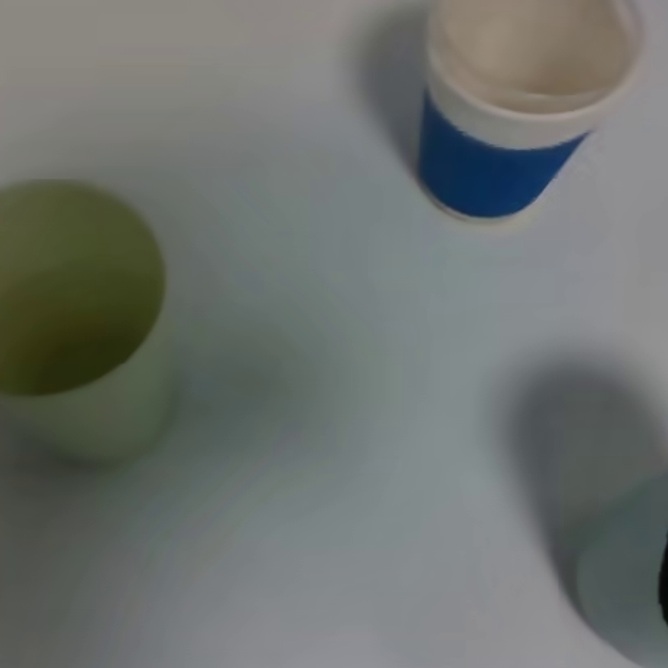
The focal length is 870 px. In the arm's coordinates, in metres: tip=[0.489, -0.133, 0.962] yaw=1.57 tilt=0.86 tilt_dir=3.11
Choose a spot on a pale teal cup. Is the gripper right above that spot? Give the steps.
Pale teal cup: at (642, 586)
Where the gripper would land: below the image
Gap right in the image ≈ 0.107 m
Gap up in the image ≈ 0.025 m
Image right, in the arm's axes = (cos(yaw), sin(yaw)) = (cos(1.57), sin(1.57)) = (0.001, 1.000)
Image up, in the arm's axes = (-sin(yaw), cos(yaw)) = (-1.000, 0.001)
Move = gap right * image right + gap up * image up = 0.107 * (0.001, 1.000) + 0.025 * (-1.000, 0.001) = (-0.025, 0.107) m
Goal = tip + move = (0.489, -0.133) + (-0.025, 0.107) = (0.464, -0.026) m
Distance to move = sqrt((-0.025)^2 + 0.107^2) = 0.110 m
Lined up (within 0.02 m)? 0.110 >= 0.02, so no
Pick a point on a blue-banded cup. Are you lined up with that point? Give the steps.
Blue-banded cup: at (523, 117)
Where the gripper would land: below the image
Gap right in the image ≈ 0.084 m
Gap up in the image ≈ 0.177 m
Image right, in the arm's axes = (cos(yaw), sin(yaw)) = (cos(1.57), sin(1.57)) = (0.001, 1.000)
Image up, in the arm's axes = (-sin(yaw), cos(yaw)) = (-1.000, 0.001)
Move = gap right * image right + gap up * image up = 0.084 * (0.001, 1.000) + 0.177 * (-1.000, 0.001) = (-0.177, 0.084) m
Goal = tip + move = (0.489, -0.133) + (-0.177, 0.084) = (0.312, -0.049) m
Distance to move = sqrt((-0.177)^2 + 0.084^2) = 0.196 m
Lined up (within 0.02 m)? 0.196 >= 0.02, so no
